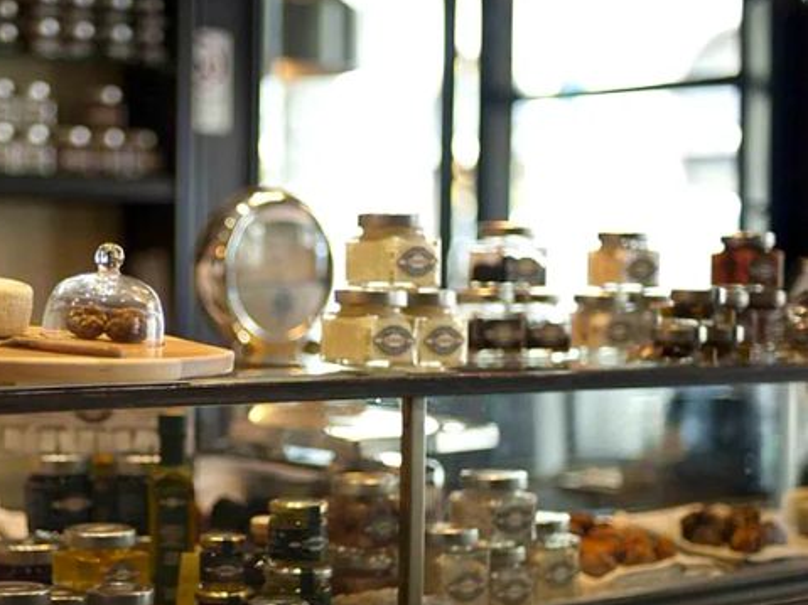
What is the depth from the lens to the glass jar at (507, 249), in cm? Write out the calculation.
Edge pixels: (469, 254), (546, 254)
Actual size across the view ≈ 9.9 cm
Apparent size = 546 − 469 = 77 px
Focal length ≈ 1670 px
Depth = focal length × actual size ÷ apparent size = 1670 × 9.9 ÷ 77 = 214.7 cm
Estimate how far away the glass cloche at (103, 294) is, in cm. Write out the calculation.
Edge pixels: (42, 315), (164, 315)
Actual size across the view ≈ 13.0 cm
Apparent size = 164 − 42 = 122 px
Depth = focal length × actual size ÷ apparent size = 1670 × 13.0 ÷ 122 = 178.0 cm
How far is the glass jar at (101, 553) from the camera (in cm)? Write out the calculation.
Edge pixels: (53, 559), (149, 559)
Actual size across the view ≈ 11.3 cm
Apparent size = 149 − 53 = 96 px
Depth = focal length × actual size ÷ apparent size = 1670 × 11.3 ÷ 96 = 196.6 cm
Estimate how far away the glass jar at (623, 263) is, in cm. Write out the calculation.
Edge pixels: (587, 260), (659, 260)
Actual size across the view ≈ 9.8 cm
Apparent size = 659 − 587 = 72 px
Depth = focal length × actual size ÷ apparent size = 1670 × 9.8 ÷ 72 = 227.3 cm
